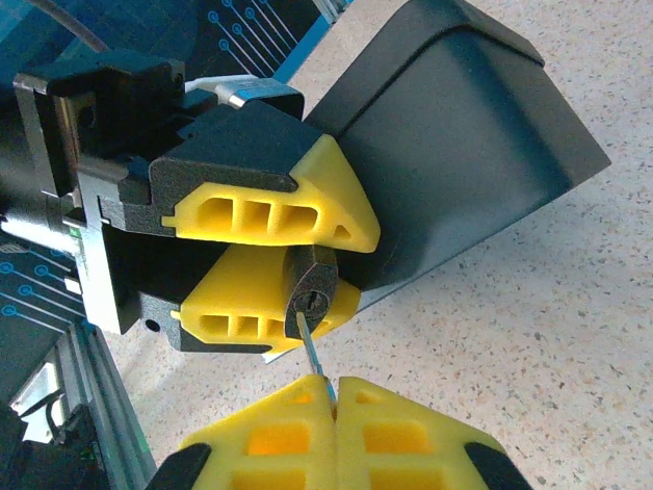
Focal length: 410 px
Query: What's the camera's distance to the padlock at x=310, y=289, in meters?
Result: about 0.126 m
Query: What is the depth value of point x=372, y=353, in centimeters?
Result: about 29.4 cm
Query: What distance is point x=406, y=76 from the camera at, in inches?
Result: about 5.0 in
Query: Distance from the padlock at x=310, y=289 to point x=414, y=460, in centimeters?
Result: about 7.2 cm
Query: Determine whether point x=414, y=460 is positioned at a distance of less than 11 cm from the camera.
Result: yes
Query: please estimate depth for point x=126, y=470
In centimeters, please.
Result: about 38.6 cm
